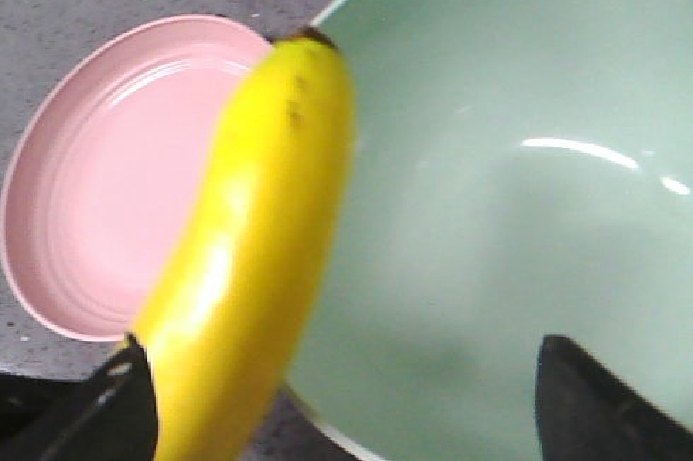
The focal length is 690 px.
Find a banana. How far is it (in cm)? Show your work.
Pixel: (219, 321)
Opposite edges: (168, 261), (305, 319)
Size in pixels = √((305 - 168)² + (319 - 261)²) = 149 px
Actual size ≈ 4.1 cm
Depth = focal length · actual size / size in pixels = 690 · 4.1 / 149 = 19.0 cm
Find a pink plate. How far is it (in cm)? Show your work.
Pixel: (103, 177)
Opposite edges: (37, 318), (182, 16)
Size in pixels = √((182 - 37)² + (318 - 16)²) = 335 px
Actual size ≈ 19.3 cm
Depth = focal length · actual size / size in pixels = 690 · 19.3 / 335 = 39.8 cm
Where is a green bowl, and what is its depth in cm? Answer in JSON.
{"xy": [569, 170], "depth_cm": 29.9}
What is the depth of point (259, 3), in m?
0.441
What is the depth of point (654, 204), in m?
0.273
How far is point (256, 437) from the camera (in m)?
0.318
